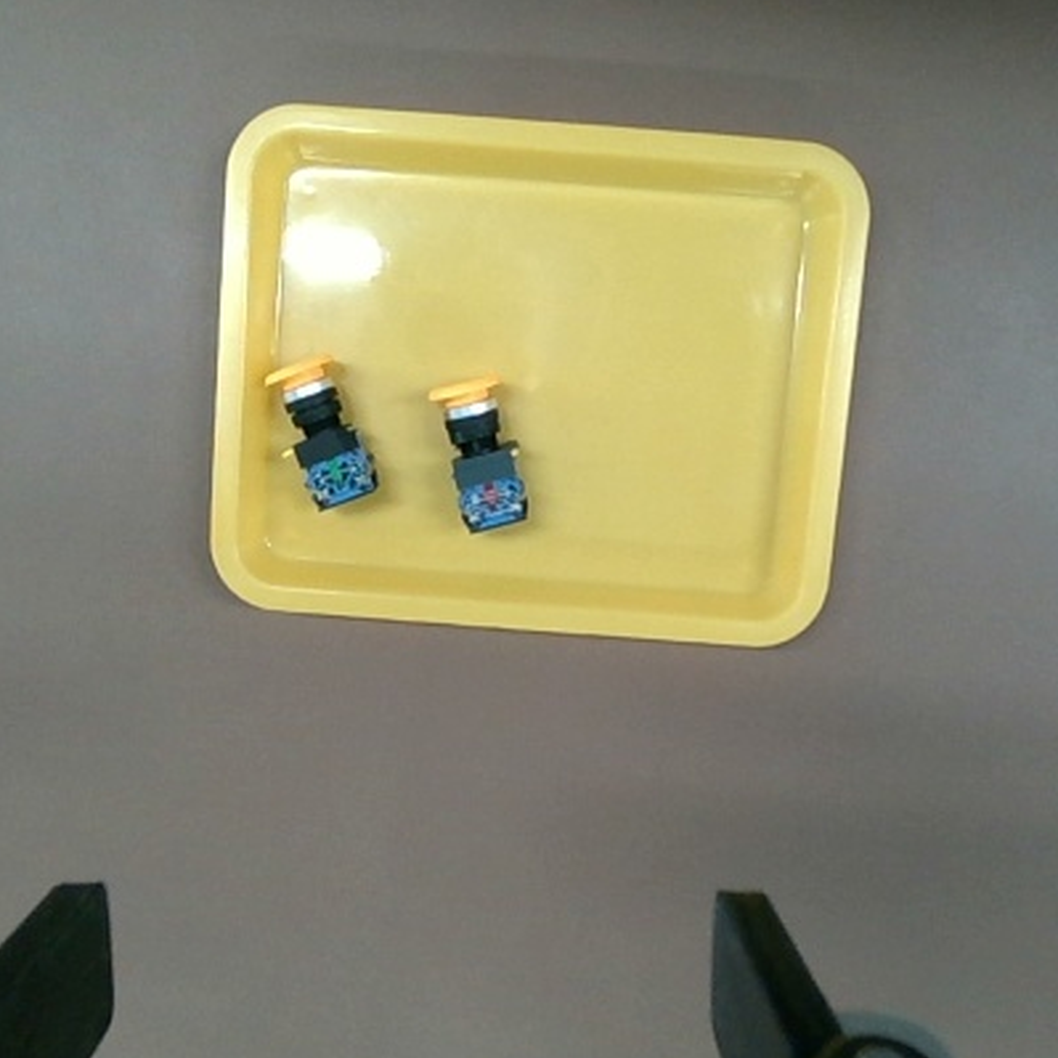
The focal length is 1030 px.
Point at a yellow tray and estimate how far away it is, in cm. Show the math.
Position in the image: (656, 285)
Opposite edges: (220, 352), (846, 398)
Size in pixels = sqrt((846 - 220)^2 + (398 - 352)^2) = 628 px
True size: about 33.4 cm
Distance from the camera = focal length * true size / size in pixels = 1030 * 33.4 / 628 = 54.8 cm
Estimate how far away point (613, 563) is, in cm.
58.1
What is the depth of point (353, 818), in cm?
59.9
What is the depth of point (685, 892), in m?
0.600
